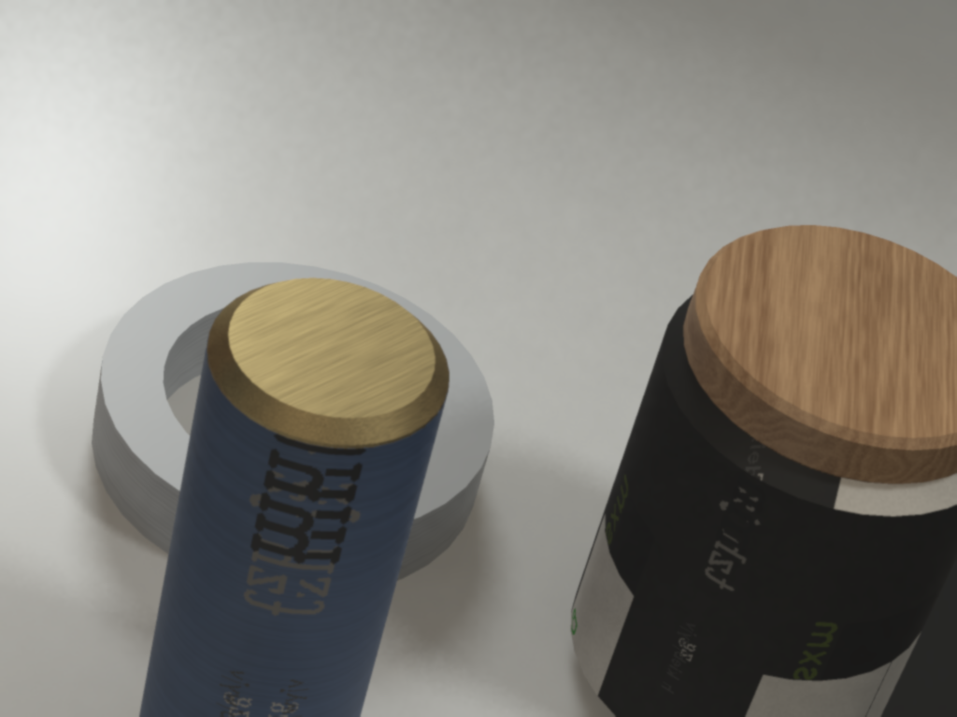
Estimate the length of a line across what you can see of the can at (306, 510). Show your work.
True size ≈ 5.2 cm
Endpoints: (180, 487), (410, 529)
Apparent size = √((410 − 180)² + (529 − 487)²) = 234 px
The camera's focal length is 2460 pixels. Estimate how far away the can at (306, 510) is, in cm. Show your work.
Distance from the camera = focal length × true size ÷ apparent size = 2460 × 5.2 ÷ 234 = 54.7 cm
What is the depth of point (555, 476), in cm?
71.2
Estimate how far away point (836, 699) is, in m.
0.62
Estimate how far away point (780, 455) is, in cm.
57.2
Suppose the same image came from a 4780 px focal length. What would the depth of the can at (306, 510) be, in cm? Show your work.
Distance from the camera = focal length × true size ÷ apparent size = 4780 × 5.2 ÷ 234 = 106.2 cm
